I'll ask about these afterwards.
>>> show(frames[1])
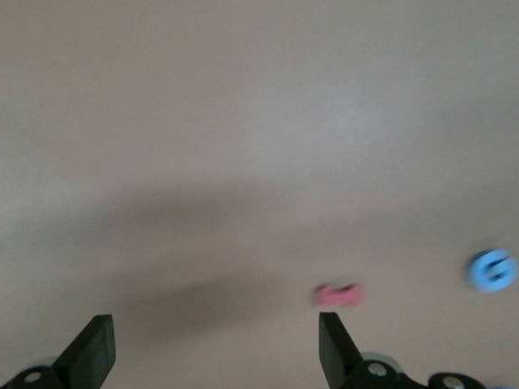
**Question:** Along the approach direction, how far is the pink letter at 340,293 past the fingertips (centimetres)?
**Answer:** ~11.2 cm

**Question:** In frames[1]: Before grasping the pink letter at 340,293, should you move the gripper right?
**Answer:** yes

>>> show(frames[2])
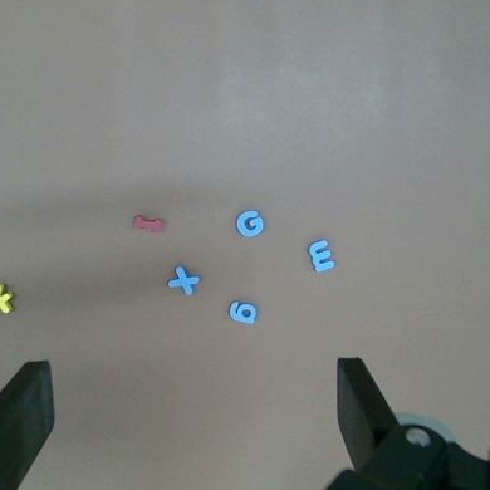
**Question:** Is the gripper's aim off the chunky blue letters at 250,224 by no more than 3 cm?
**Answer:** no

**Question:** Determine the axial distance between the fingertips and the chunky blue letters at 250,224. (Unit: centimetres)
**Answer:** ~43.5 cm

